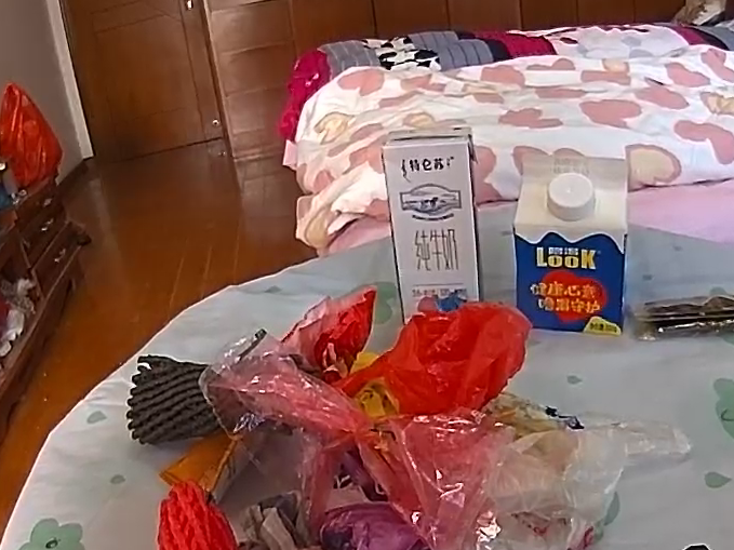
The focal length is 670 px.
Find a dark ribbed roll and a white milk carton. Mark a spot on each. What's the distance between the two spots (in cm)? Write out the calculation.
Dark ribbed roll: pixel (169, 399), depth ≈ 34.4 cm
White milk carton: pixel (434, 215), depth ≈ 41.7 cm
Gap in the image plane ≈ 18.5 cm
Depth gap = 41.7 − 34.4 = 7.3 cm
Distance = √(gap in the image plane² + depth gap²) = √(18.5² + 7.3²) = 19.9 cm
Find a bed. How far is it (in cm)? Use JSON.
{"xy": [666, 129], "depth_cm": 103.3}
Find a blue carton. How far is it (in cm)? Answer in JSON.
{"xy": [571, 253], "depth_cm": 40.8}
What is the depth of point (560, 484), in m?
0.233
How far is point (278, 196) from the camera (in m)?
2.779
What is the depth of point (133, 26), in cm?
339.6
